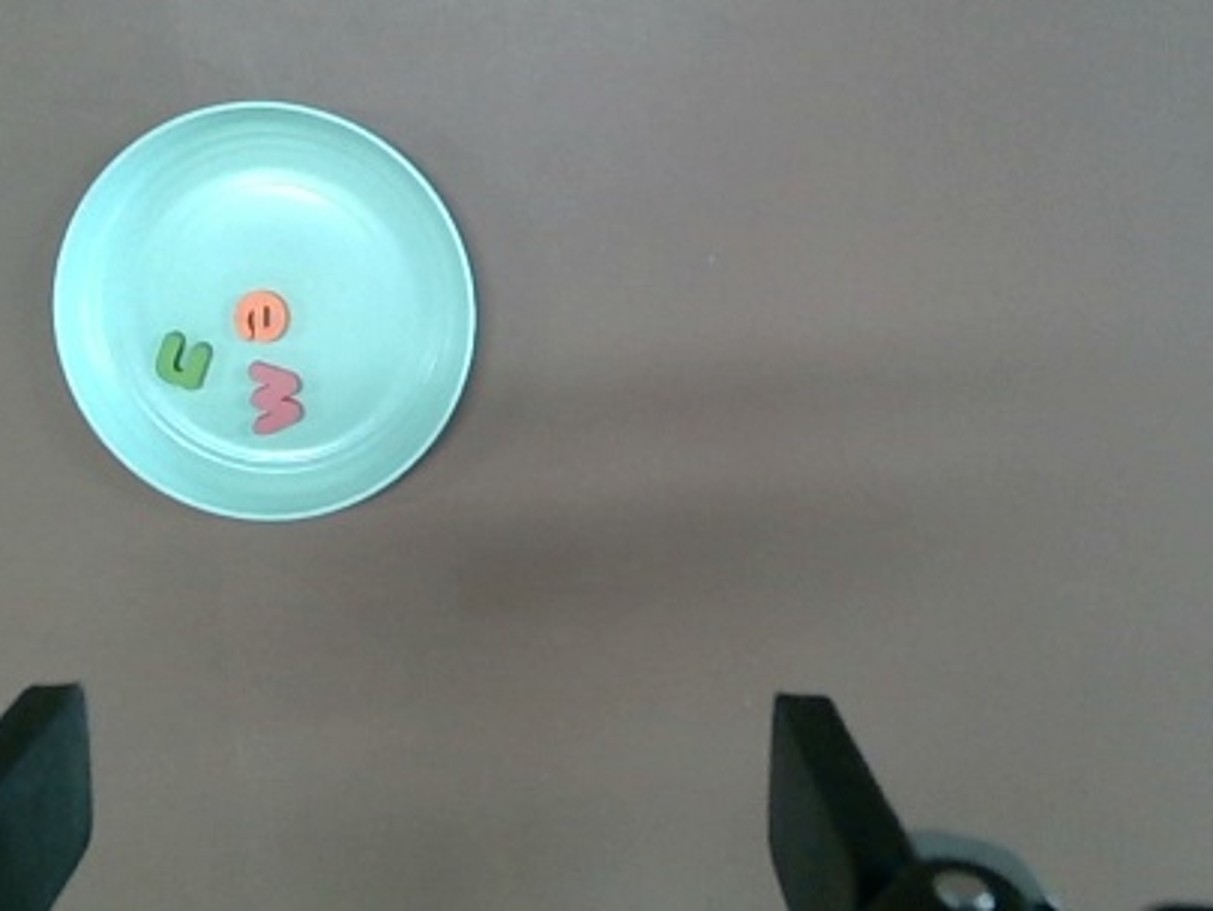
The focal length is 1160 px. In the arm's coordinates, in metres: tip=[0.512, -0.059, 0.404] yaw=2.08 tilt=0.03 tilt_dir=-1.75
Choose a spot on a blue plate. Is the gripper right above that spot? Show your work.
Blue plate: at (265, 289)
Where the gripper would land: (506, 337)
Gap right in the image: about -0.117 m
Gap up in the image: about 0.026 m
Image right, in the arm's axes = (cos(yaw), sin(yaw)) = (cos(2.08), sin(2.08)) = (-0.487, 0.873)
Image up, in the arm's axes = (-sin(yaw), cos(yaw)) = (-0.873, -0.487)
Move = gap right * image right + gap up * image up = -0.117 * (-0.487, 0.873) + 0.026 * (-0.873, -0.487) = (0.034, -0.115) m
Goal = tip + move = (0.512, -0.059) + (0.034, -0.115) = (0.546, -0.174) m
Length of the move = sqrt(0.034^2 + (-0.115)^2) = 0.120 m
Lined up (within 0.02 m)? 0.120 >= 0.02, so no
